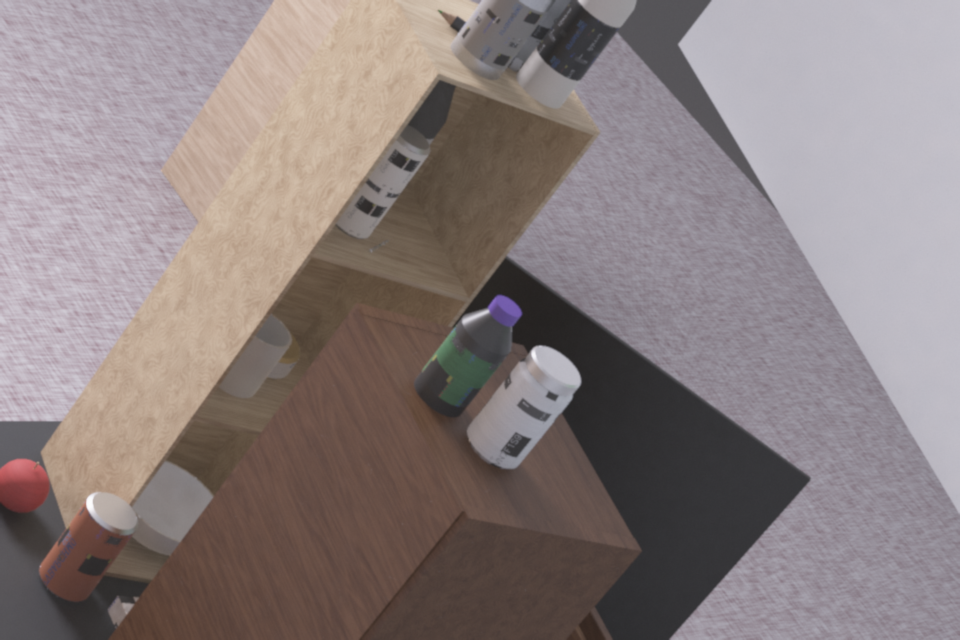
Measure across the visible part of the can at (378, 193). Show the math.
True size ≈ 14.0 cm
Opposite edges: (349, 235), (421, 134)
Size in the image = √((421 − 349)² + (235 − 134)²) = 124 px
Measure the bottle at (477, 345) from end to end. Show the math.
True size ≈ 13.3 cm
Opposite edges: (430, 407), (512, 301)
Size in the image = √((512 − 430)² + (407 − 301)²) = 134 px
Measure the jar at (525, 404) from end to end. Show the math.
True size ≈ 12.6 cm
Opposite edges: (483, 458), (564, 356)
Size in the image = √((564 − 483)² + (458 − 356)²) = 130 px
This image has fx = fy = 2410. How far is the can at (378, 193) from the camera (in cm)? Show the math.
Distance from the camera = focal length × true size / size in the image = 2410 × 14.0 / 124 = 272.1 cm
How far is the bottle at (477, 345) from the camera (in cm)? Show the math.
Distance from the camera = focal length × true size / size in the image = 2410 × 13.3 / 134 = 239.2 cm
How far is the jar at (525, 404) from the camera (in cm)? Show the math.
Distance from the camera = focal length × true size / size in the image = 2410 × 12.6 / 130 = 233.6 cm
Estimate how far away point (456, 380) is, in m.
2.34
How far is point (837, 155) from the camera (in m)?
7.60
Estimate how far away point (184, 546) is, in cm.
256.6
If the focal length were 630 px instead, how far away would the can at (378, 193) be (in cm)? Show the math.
Distance from the camera = focal length × true size / size in the image = 630 × 14.0 / 124 = 71.1 cm
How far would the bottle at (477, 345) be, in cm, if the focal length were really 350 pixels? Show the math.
Distance from the camera = focal length × true size / size in the image = 350 × 13.3 / 134 = 34.7 cm
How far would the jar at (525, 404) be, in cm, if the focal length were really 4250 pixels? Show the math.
Distance from the camera = focal length × true size / size in the image = 4250 × 12.6 / 130 = 411.9 cm
